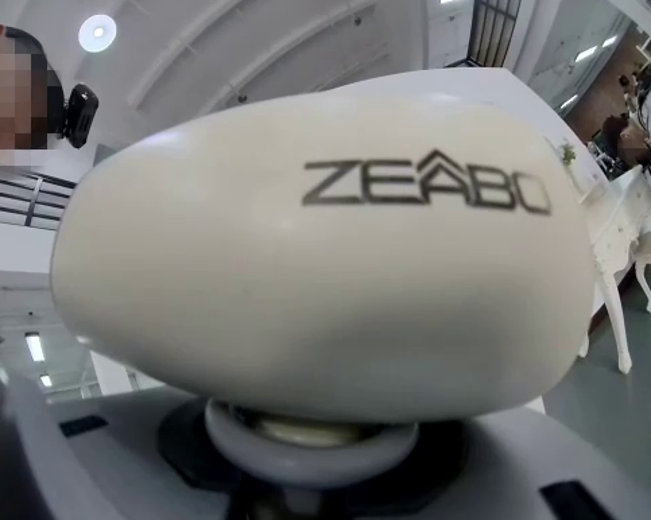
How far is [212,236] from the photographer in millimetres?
43

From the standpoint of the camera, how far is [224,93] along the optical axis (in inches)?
138.59

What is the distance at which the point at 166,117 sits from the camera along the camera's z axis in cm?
321.5

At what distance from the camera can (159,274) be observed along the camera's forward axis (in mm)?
44

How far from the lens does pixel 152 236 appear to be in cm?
4.5

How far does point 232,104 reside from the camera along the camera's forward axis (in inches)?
144.39

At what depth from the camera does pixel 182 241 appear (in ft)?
0.14

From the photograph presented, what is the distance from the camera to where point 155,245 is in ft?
0.15
